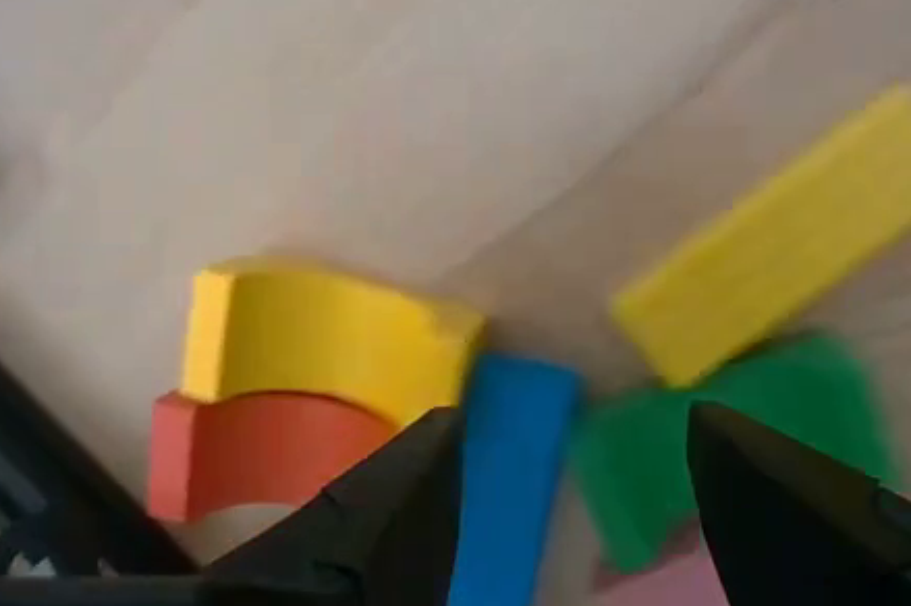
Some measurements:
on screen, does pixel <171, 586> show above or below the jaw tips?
Below.

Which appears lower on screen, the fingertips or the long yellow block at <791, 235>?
The fingertips.

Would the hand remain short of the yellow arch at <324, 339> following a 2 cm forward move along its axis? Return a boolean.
True

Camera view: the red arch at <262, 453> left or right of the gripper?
Left.

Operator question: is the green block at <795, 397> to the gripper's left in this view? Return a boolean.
False

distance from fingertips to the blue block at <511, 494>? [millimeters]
51 mm.

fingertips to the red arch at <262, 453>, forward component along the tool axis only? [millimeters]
42 mm.

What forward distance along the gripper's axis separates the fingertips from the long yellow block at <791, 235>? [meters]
0.037 m.

